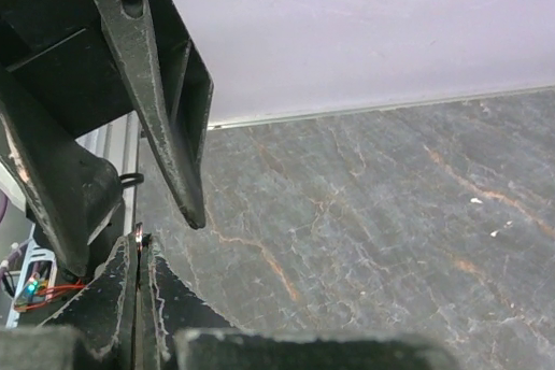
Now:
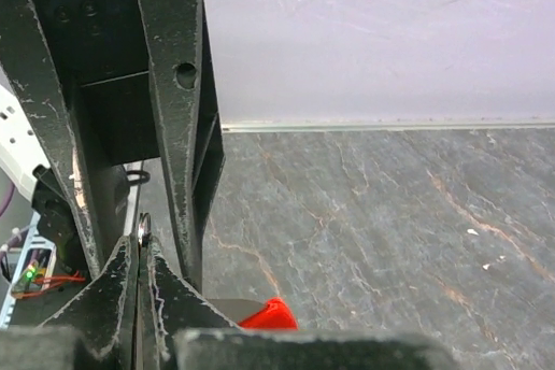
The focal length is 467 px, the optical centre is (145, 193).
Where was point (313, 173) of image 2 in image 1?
[309, 160]
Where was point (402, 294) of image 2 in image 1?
[411, 269]
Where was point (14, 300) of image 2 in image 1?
[18, 314]
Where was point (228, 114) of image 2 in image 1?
[220, 111]
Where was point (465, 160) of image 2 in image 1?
[461, 131]
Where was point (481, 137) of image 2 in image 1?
[474, 107]
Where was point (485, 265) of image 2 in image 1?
[493, 232]
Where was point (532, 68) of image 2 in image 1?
[518, 34]
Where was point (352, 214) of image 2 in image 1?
[352, 196]
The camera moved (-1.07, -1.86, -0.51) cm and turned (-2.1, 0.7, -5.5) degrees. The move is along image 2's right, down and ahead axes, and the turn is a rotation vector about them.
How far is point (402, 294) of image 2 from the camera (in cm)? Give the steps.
Match in image 1: (411, 269)
Lens distortion: small
Corrected for the turn = (411, 269) rotated by (2.1, -0.7, 5.5) degrees = (394, 276)
Parallax in y = 276 - 294 = -18 px
Pixels from centre = 276 - 193 = 83 px
Depth = (focal length * move down - pixels from centre * move ahead) / parallax = (467 * (-1.86) - 83 * (-0.51)) / (-18) = (-868.62 - (-42.33)) / (-18) = -826.29 / (-18) = 45.9 cm
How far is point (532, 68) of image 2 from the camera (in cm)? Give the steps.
Match in image 1: (518, 34)
Lens distortion: too large to triangulate
Depth ~ 64.9 cm
